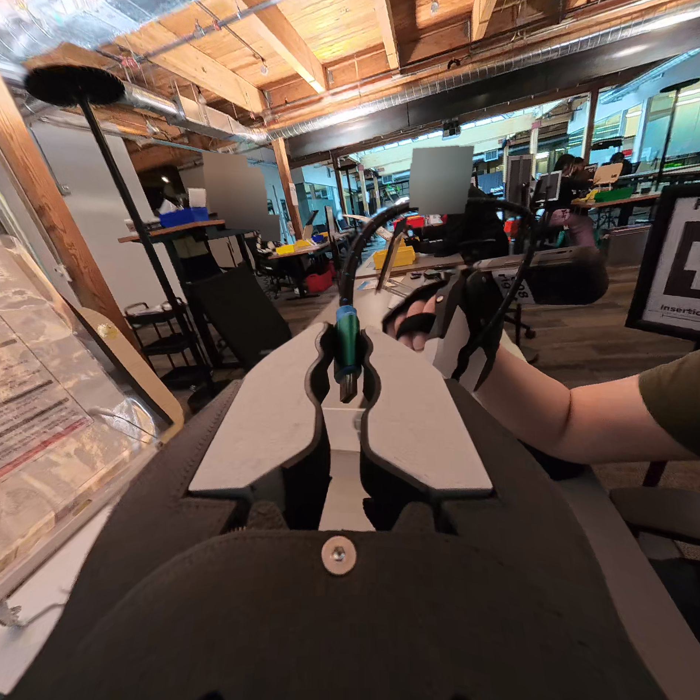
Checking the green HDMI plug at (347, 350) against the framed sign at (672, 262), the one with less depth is the green HDMI plug.
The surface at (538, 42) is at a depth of 4.19 meters.
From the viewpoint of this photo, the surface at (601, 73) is 4.43 meters away.
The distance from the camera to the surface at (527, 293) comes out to 0.26 meters.
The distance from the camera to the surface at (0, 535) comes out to 0.28 meters.
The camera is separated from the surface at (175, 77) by 4.20 meters.
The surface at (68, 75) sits 1.36 meters from the camera.
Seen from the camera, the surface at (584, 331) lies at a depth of 2.22 meters.
